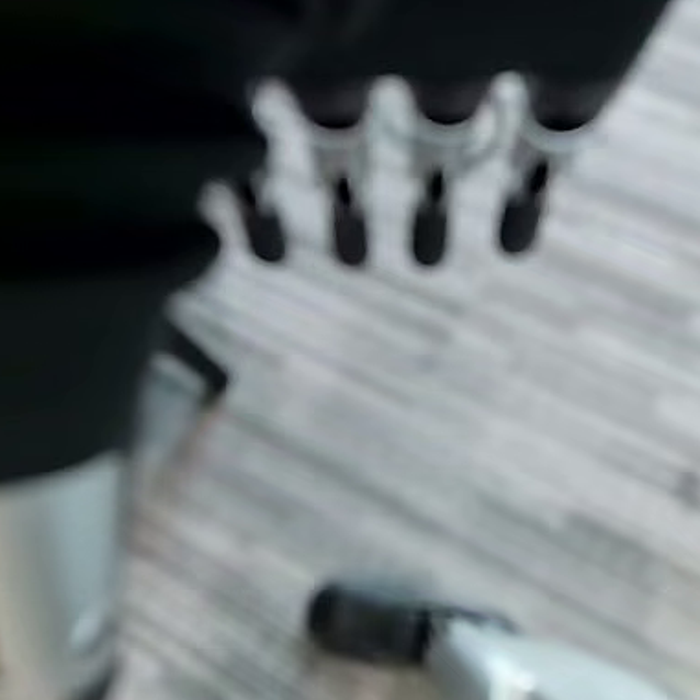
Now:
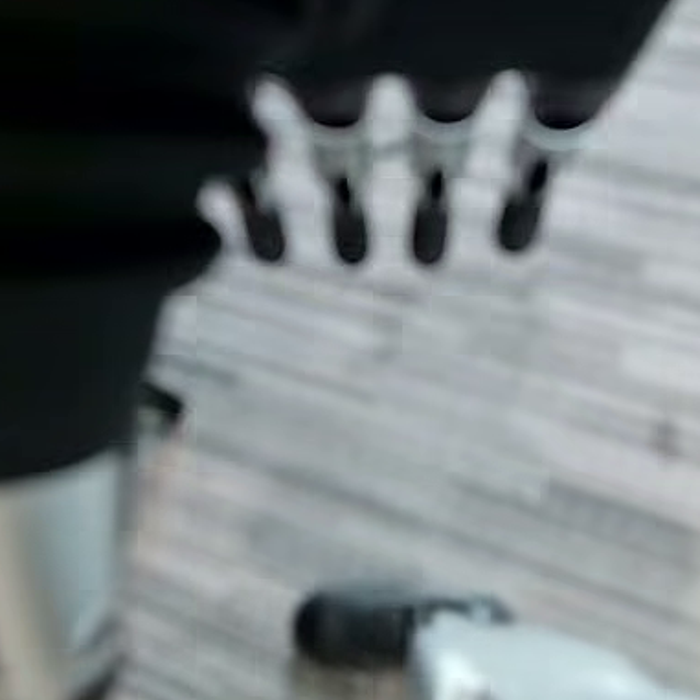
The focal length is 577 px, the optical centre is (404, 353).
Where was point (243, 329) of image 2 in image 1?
[294, 316]
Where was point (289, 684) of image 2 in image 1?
[298, 666]
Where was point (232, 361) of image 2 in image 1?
[279, 344]
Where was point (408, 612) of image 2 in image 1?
[425, 615]
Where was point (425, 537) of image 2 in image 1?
[444, 545]
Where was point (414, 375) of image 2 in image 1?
[454, 387]
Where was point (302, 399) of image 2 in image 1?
[342, 393]
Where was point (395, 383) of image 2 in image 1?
[435, 392]
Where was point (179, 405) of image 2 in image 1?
[224, 379]
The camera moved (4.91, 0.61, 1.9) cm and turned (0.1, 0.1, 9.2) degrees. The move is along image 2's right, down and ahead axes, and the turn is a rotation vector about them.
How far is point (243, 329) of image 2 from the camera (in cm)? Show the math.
In image 1: (294, 316)
Lens distortion: small
Without the rotation = (294, 316) rotated by (-0.1, -0.1, -9.2) degrees = (289, 335)
Shift in x = 289 - 243 = 46 px
Pixels from centre = 289 - 404 = -115 px
Depth = (focal length · move right - pixels from centre · move ahead) / shift = (577 · 4.91 - (-115) · 1.9) / 46 = (2833.07 - (-218.5)) / 46 = 3051.57 / 46 = 66.3 cm
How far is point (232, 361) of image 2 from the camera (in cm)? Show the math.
In image 1: (279, 344)
Lens distortion: small
Without the rotation = (279, 344) rotated by (-0.1, -0.1, -9.2) degrees = (278, 365)
Shift in x = 278 - 232 = 46 px
Pixels from centre = 278 - 404 = -126 px
Depth = (focal length · move right - pixels from centre · move ahead) / shift = (577 · 4.91 - (-126) · 1.9) / 46 = (2833.07 - (-239.4)) / 46 = 3072.47 / 46 = 66.8 cm
